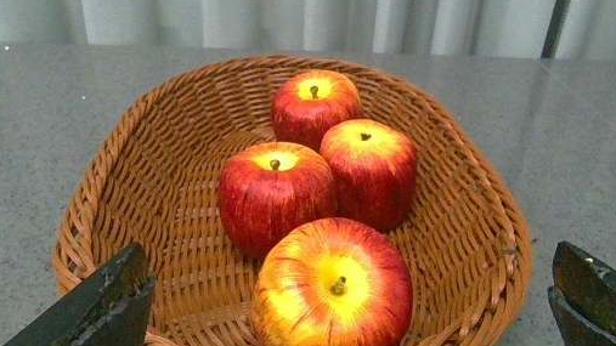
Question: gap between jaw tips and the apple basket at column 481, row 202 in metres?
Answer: 0.20

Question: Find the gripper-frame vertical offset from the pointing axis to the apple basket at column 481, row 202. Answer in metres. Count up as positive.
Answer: -0.09

